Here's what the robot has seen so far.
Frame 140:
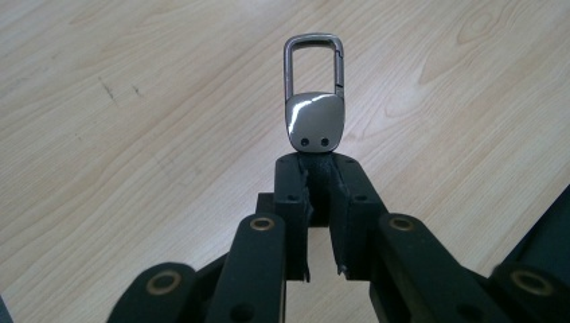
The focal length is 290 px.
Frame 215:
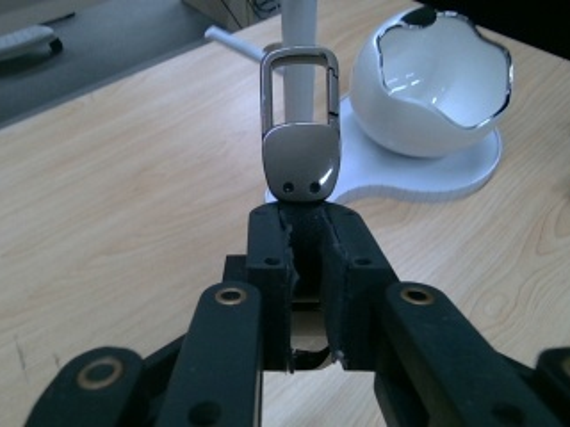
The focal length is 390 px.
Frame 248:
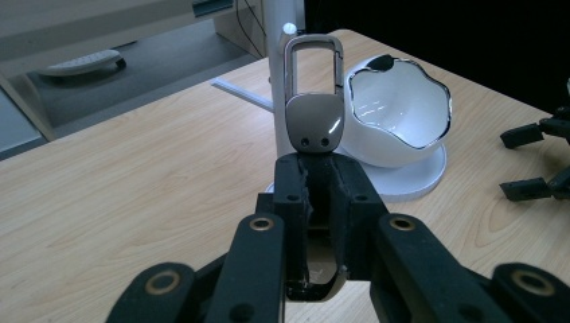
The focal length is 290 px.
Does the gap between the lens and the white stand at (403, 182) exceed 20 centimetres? yes
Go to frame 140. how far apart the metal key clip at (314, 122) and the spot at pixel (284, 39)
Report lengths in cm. 18.5
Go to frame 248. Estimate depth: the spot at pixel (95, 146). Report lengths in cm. 40.9
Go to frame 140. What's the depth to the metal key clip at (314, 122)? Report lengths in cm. 11.3
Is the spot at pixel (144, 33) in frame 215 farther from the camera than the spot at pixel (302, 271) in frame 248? yes
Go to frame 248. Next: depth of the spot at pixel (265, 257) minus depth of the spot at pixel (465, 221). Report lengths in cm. -25.5
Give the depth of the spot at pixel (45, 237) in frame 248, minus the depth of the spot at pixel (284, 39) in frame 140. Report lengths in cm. 4.1
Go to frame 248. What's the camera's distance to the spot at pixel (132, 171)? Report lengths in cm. 37.5
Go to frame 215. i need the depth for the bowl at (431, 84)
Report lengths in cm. 39.2
